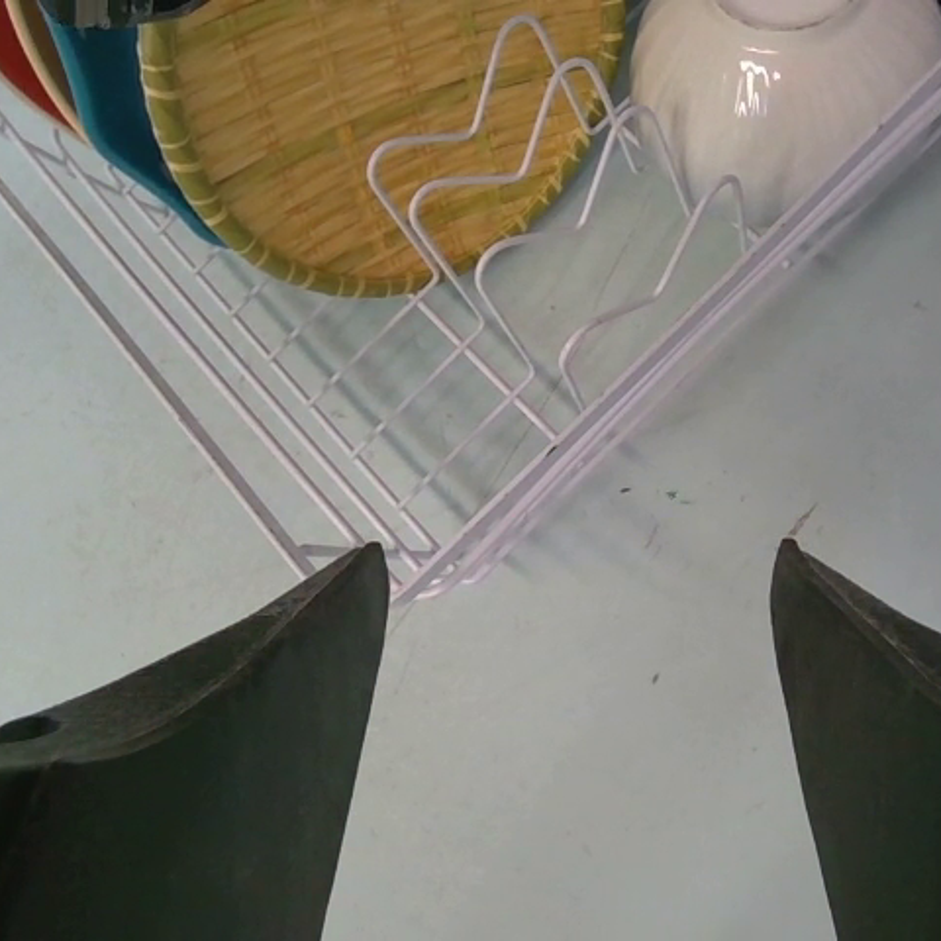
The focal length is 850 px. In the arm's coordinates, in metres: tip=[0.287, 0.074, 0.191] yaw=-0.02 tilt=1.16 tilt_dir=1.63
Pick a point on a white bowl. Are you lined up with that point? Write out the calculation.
White bowl: pixel (771, 79)
Spot straight below the gripper: (662, 634)
Gap right in the image ≈ 0.048 m
Gap up in the image ≈ 0.173 m
Image right, in the arm's axes = (cos(yaw), sin(yaw)) = (cos(-0.02), sin(-0.02)) = (1.000, -0.020)
Image up, in the arm's axes = (-sin(yaw), cos(yaw)) = (0.020, 1.000)
Move = gap right · image right + gap up · image up = 0.048 · (1.000, -0.020) + 0.173 · (0.020, 1.000) = (0.051, 0.172) m
Target = tip + move = (0.287, 0.074) + (0.051, 0.172) = (0.338, 0.246) m
Distance to move = √(0.051² + 0.172²) = 0.179 m
Lined up (within 0.02 m)? 0.179 ≥ 0.02, so no
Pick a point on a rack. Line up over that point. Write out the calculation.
Rack: pixel (396, 420)
Spot straight below the gripper: (662, 634)
Gap right in the image ≈ -0.111 m
Gap up in the image ≈ 0.091 m
Image right, in the arm's axes = (cos(yaw), sin(yaw)) = (cos(-0.02), sin(-0.02)) = (1.000, -0.020)
Image up, in the arm's axes = (-sin(yaw), cos(yaw)) = (0.020, 1.000)
Move = gap right · image right + gap up · image up = -0.111 · (1.000, -0.020) + 0.091 · (0.020, 1.000) = (-0.109, 0.093) m
Target = tip + move = (0.287, 0.074) + (-0.109, 0.093) = (0.178, 0.167) m
Distance to move = √((-0.109)² + 0.093²) = 0.143 m
Lined up before the move (within 0.02 m)? 0.143 ≥ 0.02, so no
